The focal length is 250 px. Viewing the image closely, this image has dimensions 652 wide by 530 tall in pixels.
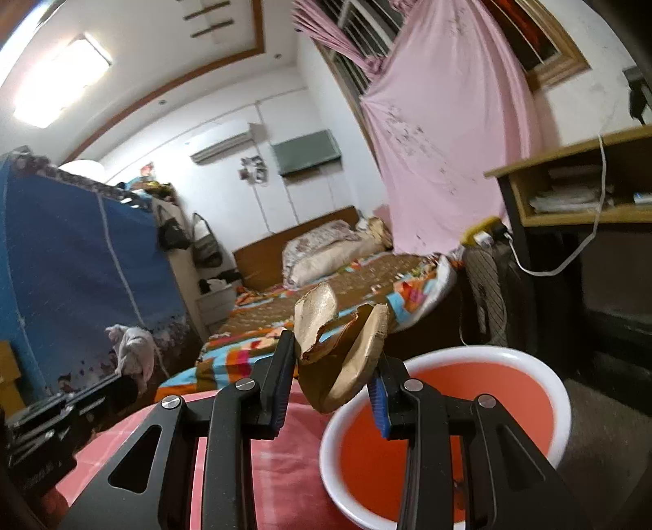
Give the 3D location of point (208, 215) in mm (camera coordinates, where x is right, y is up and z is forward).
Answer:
(-1324, 657, 2625)

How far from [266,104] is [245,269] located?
208.9 cm

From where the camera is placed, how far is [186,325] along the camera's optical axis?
5.795 ft

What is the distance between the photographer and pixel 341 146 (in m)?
2.509

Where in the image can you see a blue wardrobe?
(73, 285)

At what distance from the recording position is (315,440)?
25.8 cm

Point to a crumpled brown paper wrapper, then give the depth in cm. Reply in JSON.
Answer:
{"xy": [346, 347], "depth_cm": 9.7}

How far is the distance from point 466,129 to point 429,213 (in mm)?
632

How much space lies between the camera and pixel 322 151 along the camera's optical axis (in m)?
2.633

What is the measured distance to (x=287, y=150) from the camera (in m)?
2.599

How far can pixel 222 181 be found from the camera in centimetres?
261.5

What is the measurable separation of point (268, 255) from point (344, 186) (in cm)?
116.9

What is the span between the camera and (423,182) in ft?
4.488

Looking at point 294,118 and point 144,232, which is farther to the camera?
point 294,118

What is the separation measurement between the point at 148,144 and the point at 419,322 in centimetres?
365.5

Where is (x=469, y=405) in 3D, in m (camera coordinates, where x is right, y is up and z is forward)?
(0.048, -0.044, 0.064)

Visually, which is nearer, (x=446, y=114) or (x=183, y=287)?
(x=446, y=114)

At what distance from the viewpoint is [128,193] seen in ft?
4.750

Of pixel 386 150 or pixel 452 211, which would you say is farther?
pixel 386 150
